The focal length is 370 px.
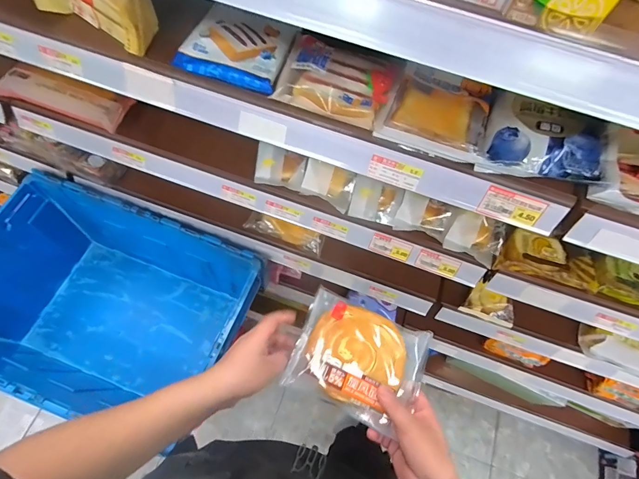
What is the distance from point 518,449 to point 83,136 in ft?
5.698

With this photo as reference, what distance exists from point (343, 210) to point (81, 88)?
50.4cm

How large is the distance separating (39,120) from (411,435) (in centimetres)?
82.6

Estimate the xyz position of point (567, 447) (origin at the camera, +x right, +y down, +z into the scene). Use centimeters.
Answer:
(95.1, 80.1, 142.8)

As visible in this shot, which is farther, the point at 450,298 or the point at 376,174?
the point at 450,298

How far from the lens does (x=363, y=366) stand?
51.9cm

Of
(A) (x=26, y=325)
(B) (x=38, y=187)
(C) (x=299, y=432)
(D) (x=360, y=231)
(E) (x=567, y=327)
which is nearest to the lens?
(D) (x=360, y=231)

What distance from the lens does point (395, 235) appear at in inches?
24.27

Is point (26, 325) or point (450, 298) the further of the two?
point (26, 325)

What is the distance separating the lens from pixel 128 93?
0.486 metres

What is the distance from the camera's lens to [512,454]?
4.655 ft

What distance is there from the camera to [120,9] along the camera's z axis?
418 millimetres

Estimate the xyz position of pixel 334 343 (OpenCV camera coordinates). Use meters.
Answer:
(0.022, 0.150, 0.530)

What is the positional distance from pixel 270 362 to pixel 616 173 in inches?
18.81

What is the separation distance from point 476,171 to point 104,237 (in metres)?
1.059

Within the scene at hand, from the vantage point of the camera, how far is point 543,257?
1.956 ft

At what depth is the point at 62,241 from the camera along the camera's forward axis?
1013 millimetres

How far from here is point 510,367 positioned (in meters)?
1.061

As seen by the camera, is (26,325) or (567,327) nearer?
(567,327)

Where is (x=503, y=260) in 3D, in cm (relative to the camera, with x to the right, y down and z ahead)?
(29.5, 3.4, 59.6)

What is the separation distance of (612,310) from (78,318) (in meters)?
1.260

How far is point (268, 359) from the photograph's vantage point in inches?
20.15

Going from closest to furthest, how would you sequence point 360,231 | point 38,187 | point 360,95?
point 360,95, point 360,231, point 38,187
